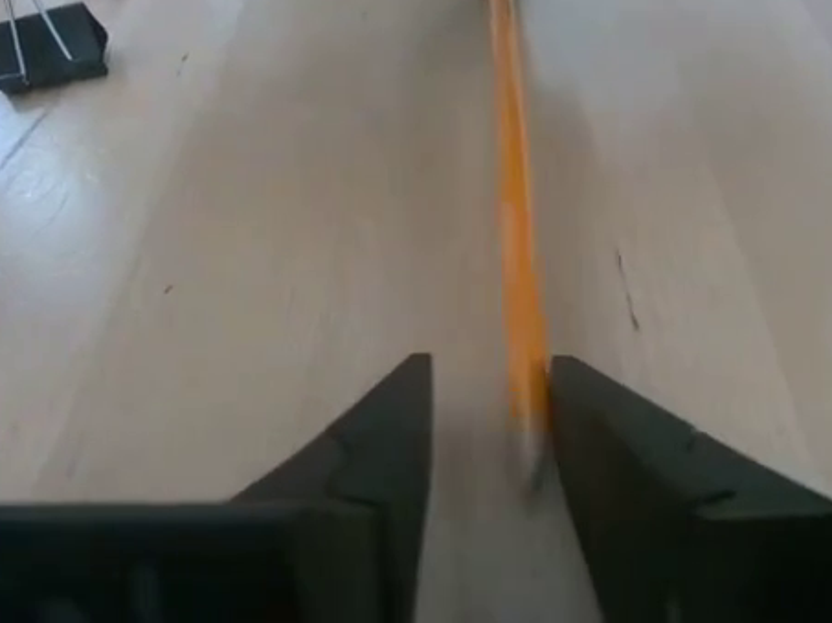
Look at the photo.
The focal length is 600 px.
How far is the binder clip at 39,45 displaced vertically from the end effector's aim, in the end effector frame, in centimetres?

6 centimeters up.

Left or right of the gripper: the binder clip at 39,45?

Left.

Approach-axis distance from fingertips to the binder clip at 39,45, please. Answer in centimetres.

11 centimeters.

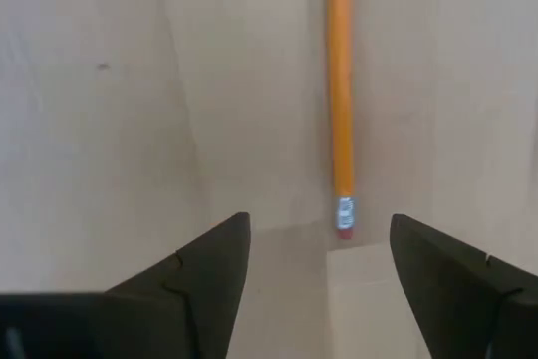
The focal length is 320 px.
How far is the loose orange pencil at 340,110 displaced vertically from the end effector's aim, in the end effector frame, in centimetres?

4 centimeters up.

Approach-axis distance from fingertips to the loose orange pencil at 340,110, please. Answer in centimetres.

2 centimeters.

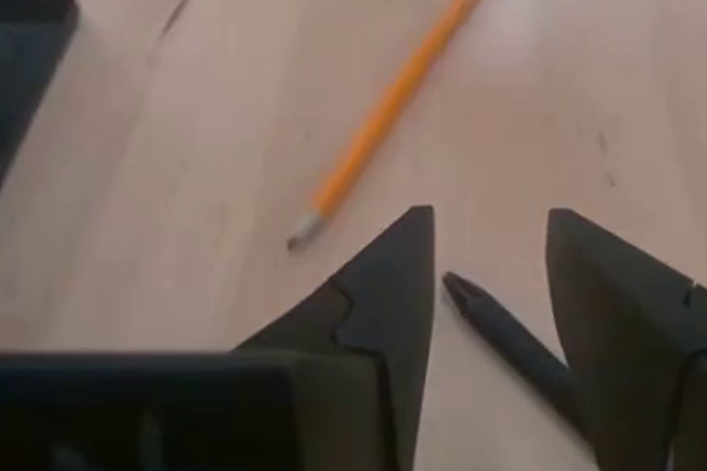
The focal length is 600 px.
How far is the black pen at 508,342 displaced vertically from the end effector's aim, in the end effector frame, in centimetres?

5 centimeters down.

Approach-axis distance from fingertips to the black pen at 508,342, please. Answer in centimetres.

4 centimeters.

